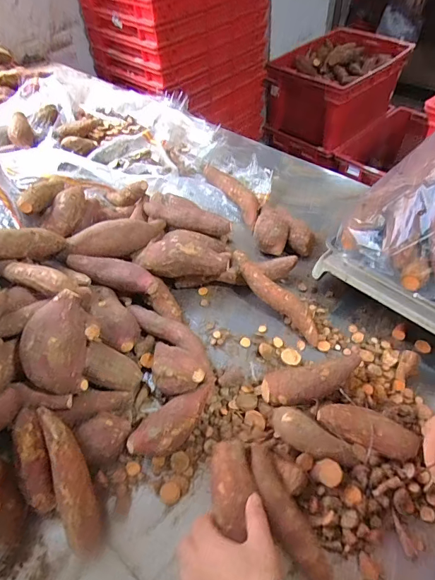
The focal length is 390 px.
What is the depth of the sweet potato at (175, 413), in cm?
51.4
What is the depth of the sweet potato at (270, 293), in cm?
63.3
